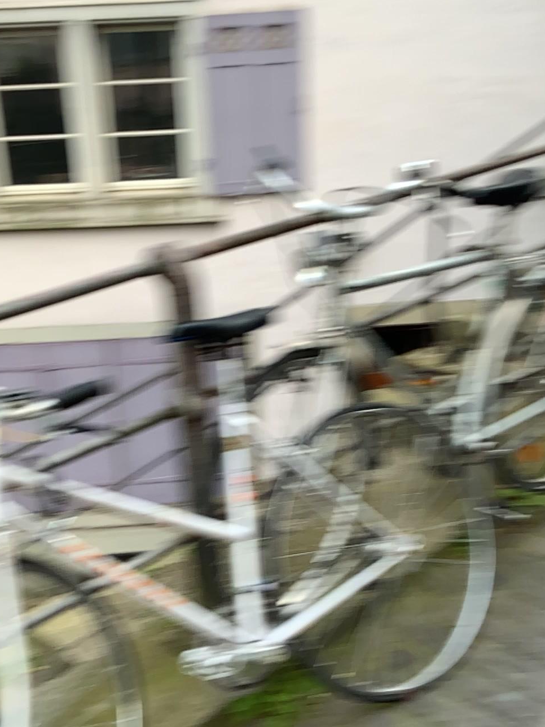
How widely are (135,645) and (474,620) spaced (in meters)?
0.85

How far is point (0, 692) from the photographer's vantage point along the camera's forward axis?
4.96 feet

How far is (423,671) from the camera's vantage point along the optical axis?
2.06 m

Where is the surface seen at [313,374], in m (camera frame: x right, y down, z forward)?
(0.10, 0.03, 2.18)

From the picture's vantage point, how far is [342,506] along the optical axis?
198 centimetres

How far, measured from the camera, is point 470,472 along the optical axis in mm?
2855

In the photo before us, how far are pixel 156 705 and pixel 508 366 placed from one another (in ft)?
4.79

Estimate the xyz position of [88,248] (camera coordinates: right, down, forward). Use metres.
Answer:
(-0.36, -0.22, 1.75)

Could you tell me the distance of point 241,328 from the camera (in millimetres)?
1886

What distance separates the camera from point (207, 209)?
199cm

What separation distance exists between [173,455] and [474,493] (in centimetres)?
122

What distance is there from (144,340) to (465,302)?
125cm

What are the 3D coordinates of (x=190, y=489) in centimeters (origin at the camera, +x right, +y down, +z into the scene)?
(-18, 28, 196)

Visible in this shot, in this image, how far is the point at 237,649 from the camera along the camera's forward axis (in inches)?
69.3

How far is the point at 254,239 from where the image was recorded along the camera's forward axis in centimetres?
201

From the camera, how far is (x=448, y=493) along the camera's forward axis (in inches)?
111
